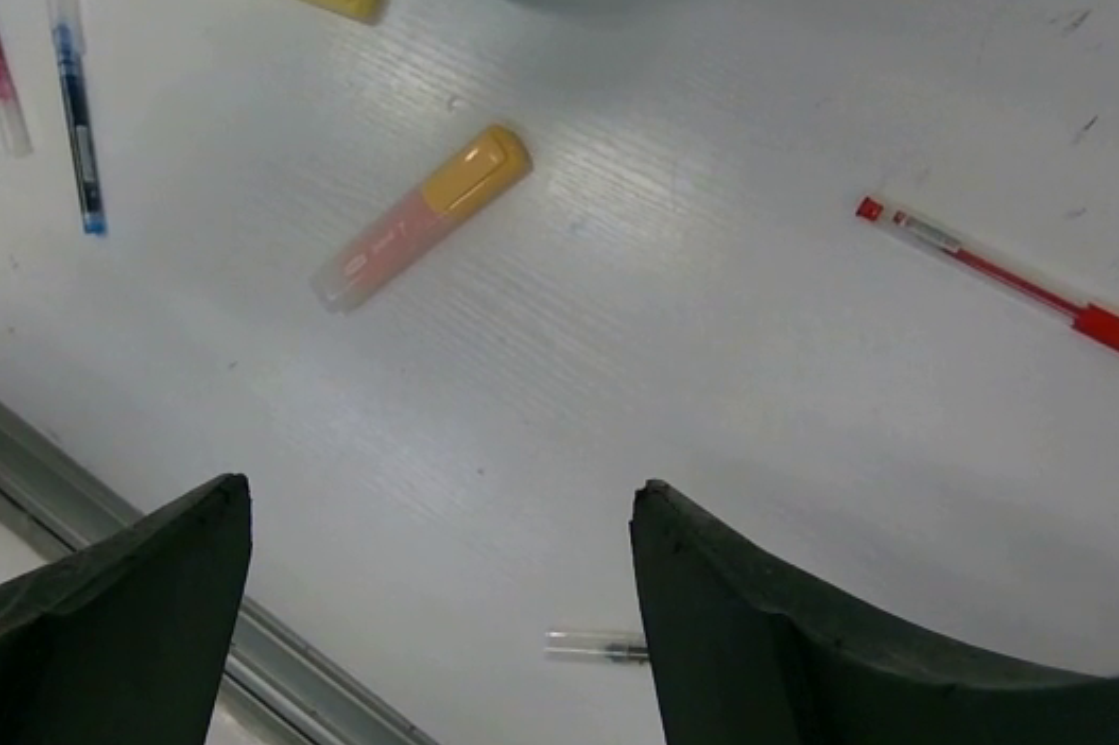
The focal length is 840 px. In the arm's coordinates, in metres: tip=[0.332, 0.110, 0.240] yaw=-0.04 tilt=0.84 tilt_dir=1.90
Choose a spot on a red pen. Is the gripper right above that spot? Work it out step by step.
Red pen: pixel (1096, 321)
Going straight down, the gripper lands at: (655, 384)
Offset right in the picture ≈ 0.155 m
Offset up in the picture ≈ 0.029 m
Picture right, in the arm's axes = (cos(yaw), sin(yaw)) = (cos(-0.04), sin(-0.04)) = (0.999, -0.040)
Picture up, in the arm's axes = (-sin(yaw), cos(yaw)) = (0.040, 0.999)
Move = offset right * picture right + offset up * picture up = 0.155 * (0.999, -0.040) + 0.029 * (0.040, 0.999) = (0.156, 0.023) m
New position = tip + move = (0.332, 0.110) + (0.156, 0.023) = (0.488, 0.133) m
Distance to move = sqrt(0.156^2 + 0.023^2) = 0.158 m
Lined up (within 0.02 m)? 0.158 >= 0.02, so no
